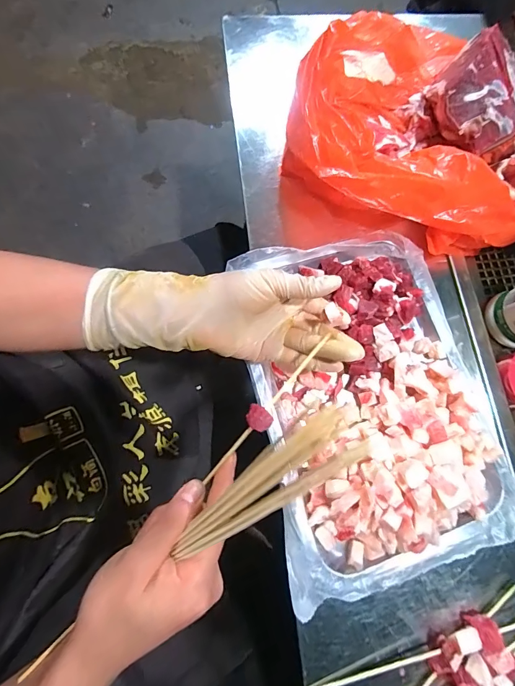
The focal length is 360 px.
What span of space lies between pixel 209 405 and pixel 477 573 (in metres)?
0.358

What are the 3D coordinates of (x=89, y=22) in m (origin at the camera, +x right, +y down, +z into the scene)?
(-0.541, -1.048, 1.115)

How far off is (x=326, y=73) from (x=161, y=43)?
42.91 inches

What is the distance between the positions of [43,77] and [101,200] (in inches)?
21.20

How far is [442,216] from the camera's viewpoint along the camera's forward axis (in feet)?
1.118

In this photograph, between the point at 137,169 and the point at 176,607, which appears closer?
the point at 176,607

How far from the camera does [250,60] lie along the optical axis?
0.438 meters

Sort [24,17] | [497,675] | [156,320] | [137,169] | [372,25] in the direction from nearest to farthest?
1. [156,320]
2. [497,675]
3. [372,25]
4. [137,169]
5. [24,17]

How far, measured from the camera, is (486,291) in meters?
0.408

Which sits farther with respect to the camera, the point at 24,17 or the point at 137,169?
the point at 24,17

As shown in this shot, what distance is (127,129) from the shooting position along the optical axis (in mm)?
1010

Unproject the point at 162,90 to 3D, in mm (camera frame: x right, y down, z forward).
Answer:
(-289, -789, 1067)

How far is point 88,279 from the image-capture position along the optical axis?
28.5cm

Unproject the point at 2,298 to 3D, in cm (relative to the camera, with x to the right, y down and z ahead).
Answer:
(-17.8, -3.4, 27.1)

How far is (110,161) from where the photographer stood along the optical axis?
97.8 centimetres

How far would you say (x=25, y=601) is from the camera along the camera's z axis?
1.132ft

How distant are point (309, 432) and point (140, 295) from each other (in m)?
0.197

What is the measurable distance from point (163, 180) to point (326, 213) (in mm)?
737

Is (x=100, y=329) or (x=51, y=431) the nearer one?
(x=100, y=329)

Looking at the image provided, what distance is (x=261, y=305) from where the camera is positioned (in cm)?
27.3

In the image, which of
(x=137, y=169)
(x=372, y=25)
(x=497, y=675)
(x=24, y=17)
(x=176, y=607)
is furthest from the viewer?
(x=24, y=17)

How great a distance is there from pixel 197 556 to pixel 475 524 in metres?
0.258

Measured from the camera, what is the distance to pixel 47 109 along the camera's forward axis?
1008 mm
